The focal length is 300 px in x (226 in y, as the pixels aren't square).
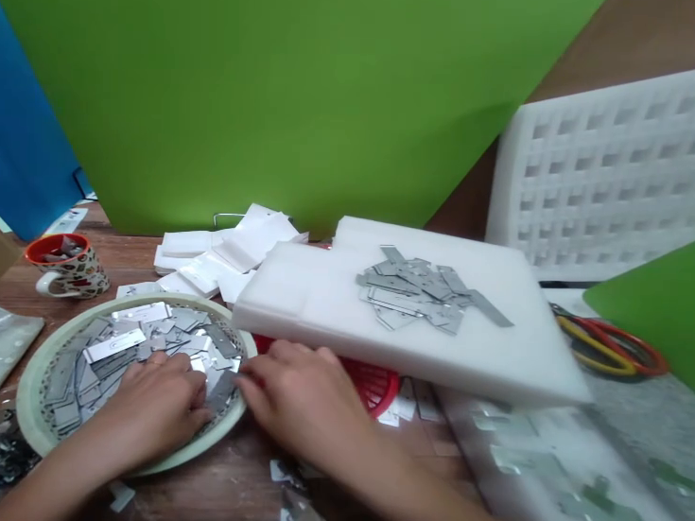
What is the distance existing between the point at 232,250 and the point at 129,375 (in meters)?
0.286

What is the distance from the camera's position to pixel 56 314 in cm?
33.8

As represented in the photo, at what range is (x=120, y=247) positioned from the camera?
473 millimetres

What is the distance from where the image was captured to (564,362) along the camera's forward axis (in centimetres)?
37.2

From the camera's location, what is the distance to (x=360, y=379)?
0.406 m

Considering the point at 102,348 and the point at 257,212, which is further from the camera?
the point at 257,212

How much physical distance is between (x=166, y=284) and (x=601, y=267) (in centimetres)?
67.2

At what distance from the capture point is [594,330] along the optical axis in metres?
0.483

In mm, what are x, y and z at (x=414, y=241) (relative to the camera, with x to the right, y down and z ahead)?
(89, -35, 487)

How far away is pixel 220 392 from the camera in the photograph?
0.927ft

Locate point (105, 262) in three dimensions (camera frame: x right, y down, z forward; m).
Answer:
(-0.426, 0.002, 0.436)

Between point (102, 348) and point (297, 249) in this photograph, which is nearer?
point (102, 348)

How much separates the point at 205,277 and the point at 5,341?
284mm

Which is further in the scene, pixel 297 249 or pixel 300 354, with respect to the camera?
pixel 297 249

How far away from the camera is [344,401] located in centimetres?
22.4

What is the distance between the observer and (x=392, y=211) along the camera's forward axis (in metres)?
0.632

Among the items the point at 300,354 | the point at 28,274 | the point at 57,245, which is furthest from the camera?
the point at 28,274

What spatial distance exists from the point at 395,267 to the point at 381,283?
0.160 feet

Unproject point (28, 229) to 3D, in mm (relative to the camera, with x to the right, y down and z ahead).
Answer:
(-574, -83, 404)

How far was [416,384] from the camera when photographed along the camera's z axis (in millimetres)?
430

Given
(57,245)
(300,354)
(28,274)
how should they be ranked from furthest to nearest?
(28,274)
(57,245)
(300,354)

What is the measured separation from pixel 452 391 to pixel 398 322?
0.183 metres

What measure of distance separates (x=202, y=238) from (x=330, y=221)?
0.794 ft
